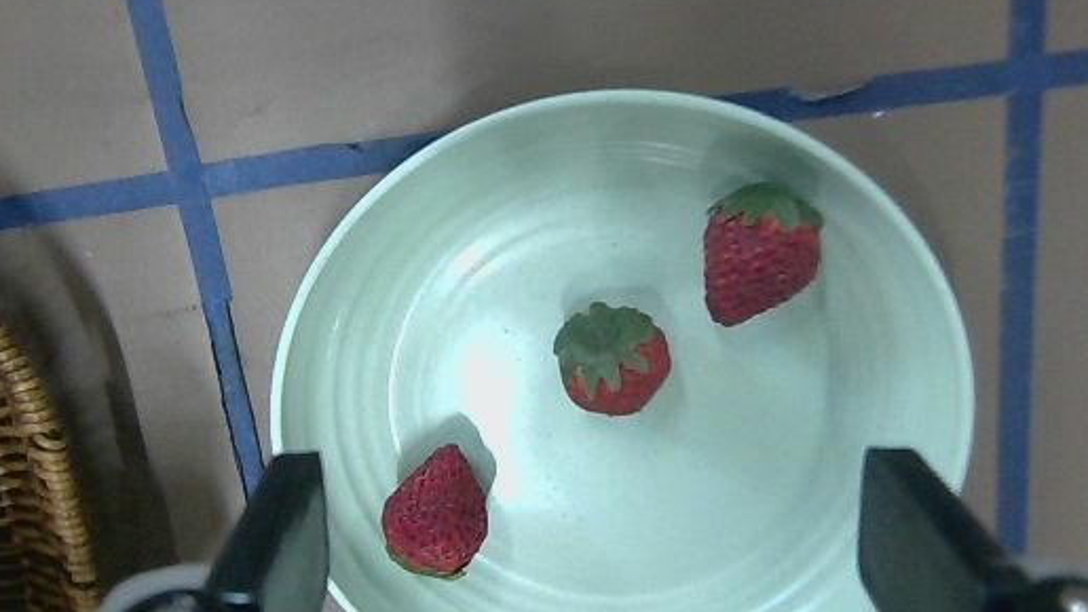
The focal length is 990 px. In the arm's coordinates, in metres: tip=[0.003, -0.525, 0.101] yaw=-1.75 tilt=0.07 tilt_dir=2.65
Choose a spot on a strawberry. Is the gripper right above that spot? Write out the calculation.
Strawberry: pixel (761, 241)
Where the gripper would land: (581, 255)
Gap right in the image ~ 0.045 m
Gap up in the image ~ 0.011 m
Image right, in the arm's axes = (cos(yaw), sin(yaw)) = (cos(-1.75), sin(-1.75)) = (-0.178, -0.984)
Image up, in the arm's axes = (-sin(yaw), cos(yaw)) = (0.984, -0.178)
Move = gap right * image right + gap up * image up = 0.045 * (-0.178, -0.984) + 0.011 * (0.984, -0.178) = (0.003, -0.046) m
Goal = tip + move = (0.003, -0.525) + (0.003, -0.046) = (0.006, -0.571) m
Distance to move = sqrt(0.003**2 + (-0.046)**2) = 0.046 m
Lined up (within 0.02 m)? 0.046 >= 0.02, so no
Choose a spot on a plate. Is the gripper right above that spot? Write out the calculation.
Plate: pixel (662, 575)
Where the gripper would land: (581, 255)
Gap right in the image ~ 0.025 m
Gap up in the image ~ -0.105 m
Image right, in the arm's axes = (cos(yaw), sin(yaw)) = (cos(-1.75), sin(-1.75)) = (-0.178, -0.984)
Image up, in the arm's axes = (-sin(yaw), cos(yaw)) = (0.984, -0.178)
Move = gap right * image right + gap up * image up = 0.025 * (-0.178, -0.984) + (-0.105) * (0.984, -0.178) = (-0.108, -0.006) m
Goal = tip + move = (0.003, -0.525) + (-0.108, -0.006) = (-0.105, -0.531) m
Distance to move = sqrt((-0.108)**2 + (-0.006)**2) = 0.108 m
Lined up (within 0.02 m)? 0.108 >= 0.02, so no
